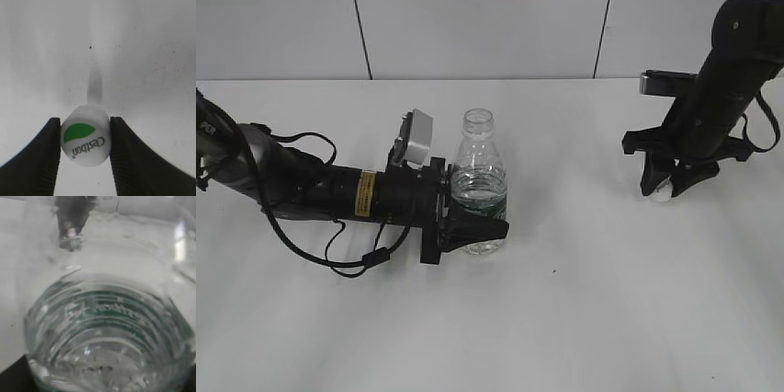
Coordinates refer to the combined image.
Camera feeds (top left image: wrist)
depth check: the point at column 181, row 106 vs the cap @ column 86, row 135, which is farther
The point at column 181, row 106.
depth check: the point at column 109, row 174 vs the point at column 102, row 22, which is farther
The point at column 109, row 174.
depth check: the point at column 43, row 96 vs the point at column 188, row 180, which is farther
The point at column 43, row 96.
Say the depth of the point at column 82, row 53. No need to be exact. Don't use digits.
One hundred thirty-four millimetres.
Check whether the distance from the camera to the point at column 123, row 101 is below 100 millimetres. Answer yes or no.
No.
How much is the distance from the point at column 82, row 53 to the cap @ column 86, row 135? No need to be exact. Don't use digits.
Fifty-six millimetres.
